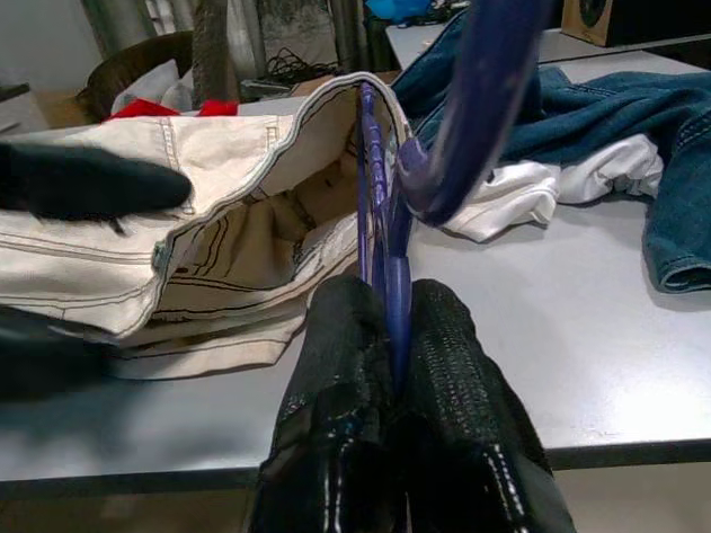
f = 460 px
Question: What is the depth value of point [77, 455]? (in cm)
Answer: 21.2cm

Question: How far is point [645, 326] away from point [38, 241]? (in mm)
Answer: 335mm

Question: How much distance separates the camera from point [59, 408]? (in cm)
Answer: 23.7cm

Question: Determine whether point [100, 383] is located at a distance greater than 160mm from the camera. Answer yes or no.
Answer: yes

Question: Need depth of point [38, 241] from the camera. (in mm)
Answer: 256mm

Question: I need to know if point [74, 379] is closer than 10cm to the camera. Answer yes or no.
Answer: no

